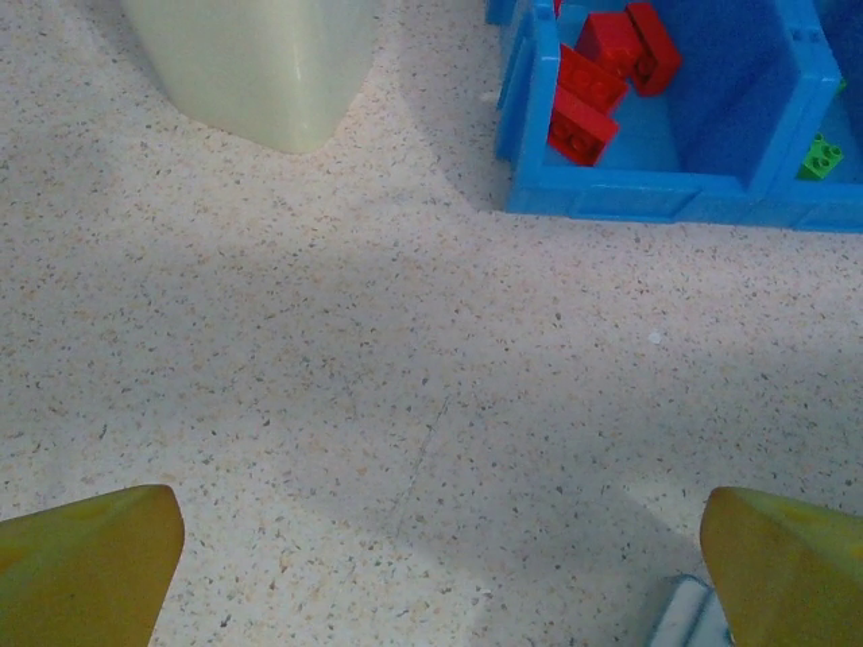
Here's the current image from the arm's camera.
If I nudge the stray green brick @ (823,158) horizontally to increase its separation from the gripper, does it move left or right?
right
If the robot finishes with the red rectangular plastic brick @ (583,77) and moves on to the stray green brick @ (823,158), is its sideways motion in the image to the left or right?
right
